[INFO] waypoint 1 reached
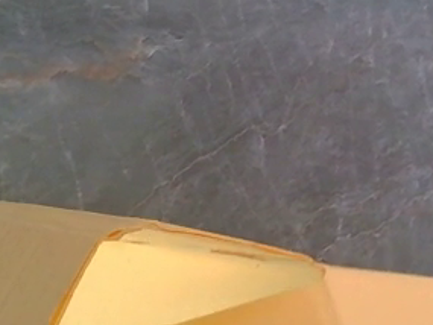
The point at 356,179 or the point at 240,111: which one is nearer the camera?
the point at 240,111
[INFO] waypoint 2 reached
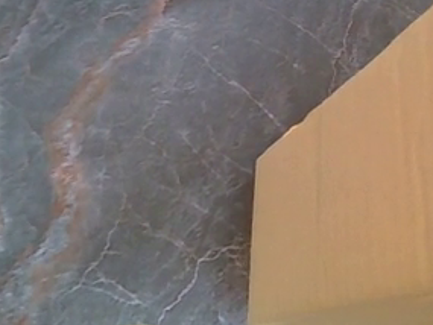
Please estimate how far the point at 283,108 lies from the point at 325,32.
2.9 cm
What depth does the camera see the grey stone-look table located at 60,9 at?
13.7 cm
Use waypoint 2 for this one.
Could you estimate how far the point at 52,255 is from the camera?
12.9 cm
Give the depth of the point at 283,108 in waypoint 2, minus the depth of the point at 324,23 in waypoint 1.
-10.8 cm
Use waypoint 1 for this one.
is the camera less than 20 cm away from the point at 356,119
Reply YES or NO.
NO
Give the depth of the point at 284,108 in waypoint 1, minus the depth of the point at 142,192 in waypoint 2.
11.3 cm
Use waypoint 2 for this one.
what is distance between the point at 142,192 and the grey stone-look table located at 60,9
4.4 cm
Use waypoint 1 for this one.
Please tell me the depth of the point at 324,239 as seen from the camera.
27.1 cm
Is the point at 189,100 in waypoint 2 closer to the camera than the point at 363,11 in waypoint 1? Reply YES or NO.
YES
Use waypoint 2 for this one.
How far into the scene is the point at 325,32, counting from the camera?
16.8 cm
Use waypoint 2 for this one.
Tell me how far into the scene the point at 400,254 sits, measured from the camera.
8.4 cm
